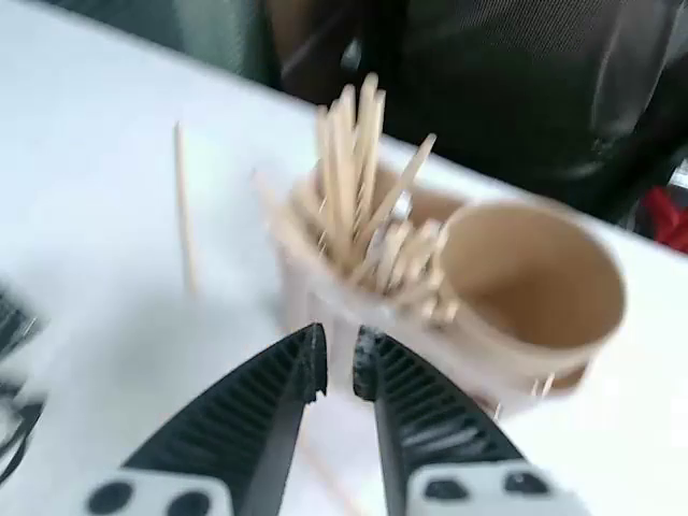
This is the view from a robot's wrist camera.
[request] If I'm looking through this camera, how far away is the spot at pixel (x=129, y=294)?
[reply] 14.4 in
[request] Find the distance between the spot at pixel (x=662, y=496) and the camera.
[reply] 12.4 in
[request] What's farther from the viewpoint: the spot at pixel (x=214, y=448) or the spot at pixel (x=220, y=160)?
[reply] the spot at pixel (x=220, y=160)
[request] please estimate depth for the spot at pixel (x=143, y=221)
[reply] 15.8 in
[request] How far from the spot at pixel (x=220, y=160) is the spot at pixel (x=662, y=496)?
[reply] 16.7 in
